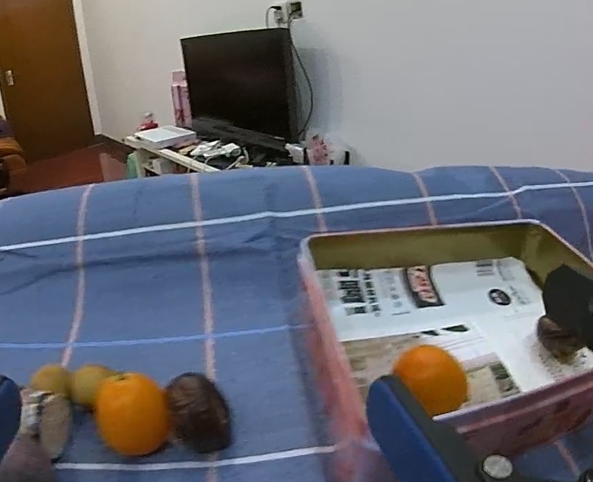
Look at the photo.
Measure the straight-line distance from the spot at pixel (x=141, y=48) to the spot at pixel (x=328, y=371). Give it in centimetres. 307.3 centimetres
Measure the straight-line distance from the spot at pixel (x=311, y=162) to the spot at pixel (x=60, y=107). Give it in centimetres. 339.7 centimetres
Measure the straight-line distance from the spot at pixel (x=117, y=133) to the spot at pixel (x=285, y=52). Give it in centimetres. 271.9 centimetres
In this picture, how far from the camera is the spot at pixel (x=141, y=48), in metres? 2.661 metres
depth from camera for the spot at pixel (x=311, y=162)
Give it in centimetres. 147.4 centimetres
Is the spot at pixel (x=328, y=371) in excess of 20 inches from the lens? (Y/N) N
